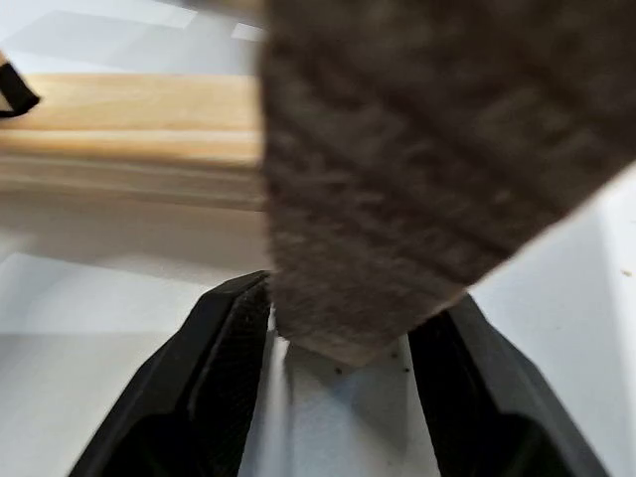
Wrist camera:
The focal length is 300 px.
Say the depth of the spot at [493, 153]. It's roughly 3.7 cm from the lens.
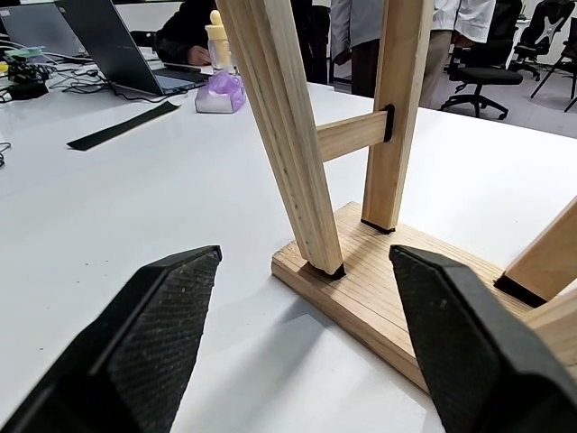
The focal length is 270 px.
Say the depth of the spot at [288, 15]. It's roughly 12.4 cm from the lens.
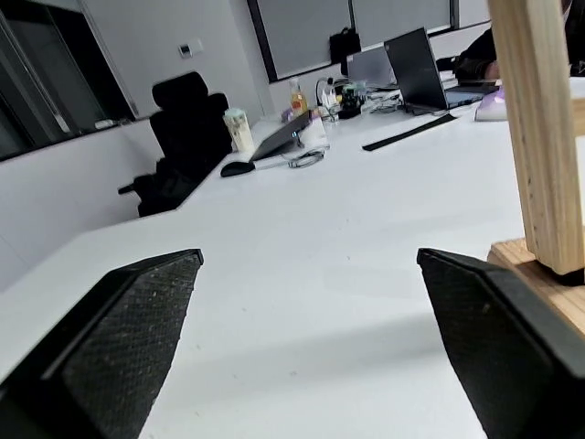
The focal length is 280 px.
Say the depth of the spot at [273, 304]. It's roughly 29.6 cm from the lens.
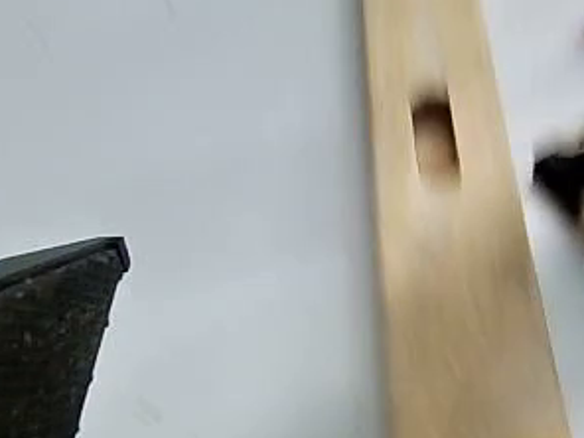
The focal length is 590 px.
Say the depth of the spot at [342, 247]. It's roughly 16.2 cm from the lens.
